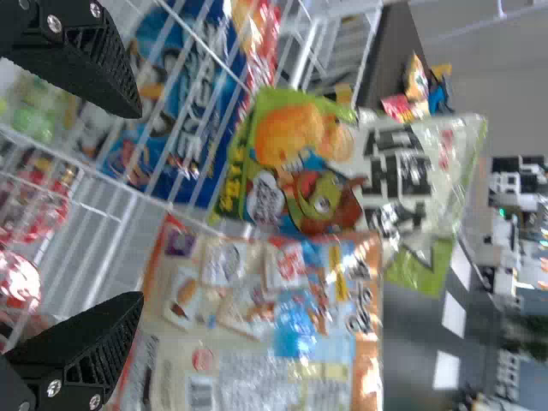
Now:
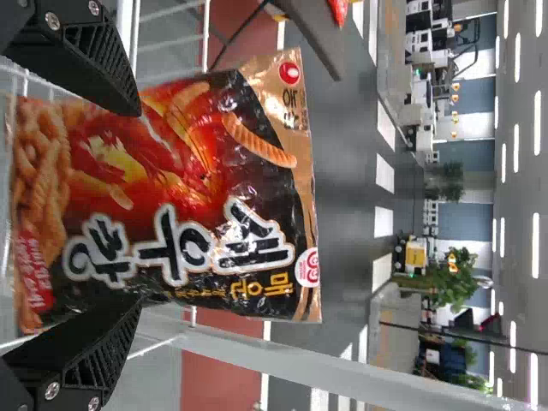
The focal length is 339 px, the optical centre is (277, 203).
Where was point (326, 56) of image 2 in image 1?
hidden
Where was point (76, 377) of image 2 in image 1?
on the gripper
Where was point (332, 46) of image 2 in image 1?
hidden
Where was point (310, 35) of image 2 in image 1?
hidden
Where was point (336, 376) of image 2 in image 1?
out of view
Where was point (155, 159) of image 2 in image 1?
out of view
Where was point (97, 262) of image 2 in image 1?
out of view
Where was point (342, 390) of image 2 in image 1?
out of view
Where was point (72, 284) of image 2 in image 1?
out of view
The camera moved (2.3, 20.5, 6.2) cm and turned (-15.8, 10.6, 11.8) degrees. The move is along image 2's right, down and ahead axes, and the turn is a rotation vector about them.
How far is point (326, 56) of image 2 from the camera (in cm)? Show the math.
In image 1: hidden, so can't triangulate
Depth ≈ 131.6 cm
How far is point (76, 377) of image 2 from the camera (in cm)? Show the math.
In image 1: it moves with the camera, so can't triangulate
Depth ≈ 9.2 cm
